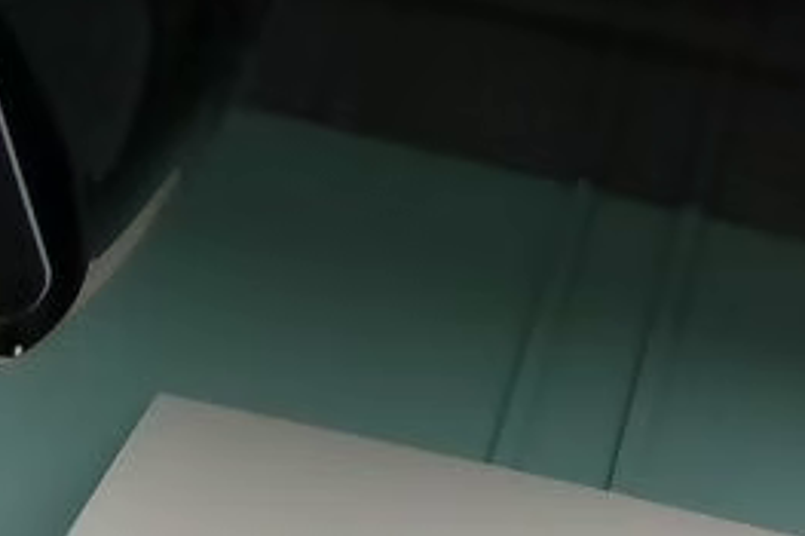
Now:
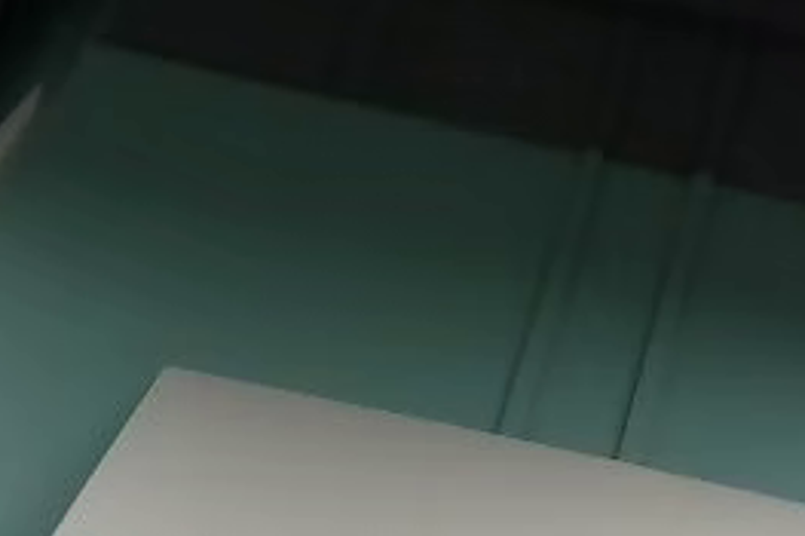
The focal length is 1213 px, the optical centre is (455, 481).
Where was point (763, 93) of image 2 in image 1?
[751, 125]
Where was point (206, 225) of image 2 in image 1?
[202, 248]
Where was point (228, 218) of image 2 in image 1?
[224, 242]
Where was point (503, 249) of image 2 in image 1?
[498, 277]
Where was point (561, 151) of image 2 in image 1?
[554, 180]
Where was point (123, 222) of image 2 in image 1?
hidden
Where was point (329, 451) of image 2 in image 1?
[330, 479]
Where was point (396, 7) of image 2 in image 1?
[389, 33]
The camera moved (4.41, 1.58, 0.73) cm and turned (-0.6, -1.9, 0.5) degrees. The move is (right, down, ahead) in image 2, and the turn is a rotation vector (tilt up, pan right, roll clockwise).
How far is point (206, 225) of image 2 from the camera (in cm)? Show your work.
In image 1: (202, 248)
Lens distortion: small
Without the rotation = (202, 248) rotated by (0.6, 1.9, -0.5) degrees = (241, 238)
Shift in x = 241 - 206 = 35 px
Pixels from centre = 241 - 455 = -214 px
Depth = (focal length * move right - pixels from centre * move ahead) / shift = (1213 * 4.41 - (-214) * 0.73) / 35 = (5349.33 - (-156.22)) / 35 = 5505.55 / 35 = 157.3 cm
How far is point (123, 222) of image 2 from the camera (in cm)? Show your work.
In image 1: hidden, so can't triangulate
Depth by eye ≈ 158.6 cm
